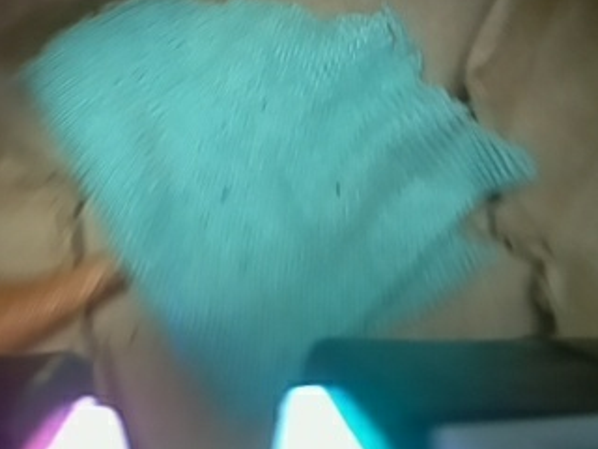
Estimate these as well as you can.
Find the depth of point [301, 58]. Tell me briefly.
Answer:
Looking through the camera, point [301, 58] is about 147 millimeters away.
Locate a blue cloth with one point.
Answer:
[273, 173]
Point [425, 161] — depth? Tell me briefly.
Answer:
The z-distance from the camera to point [425, 161] is 150 millimeters.
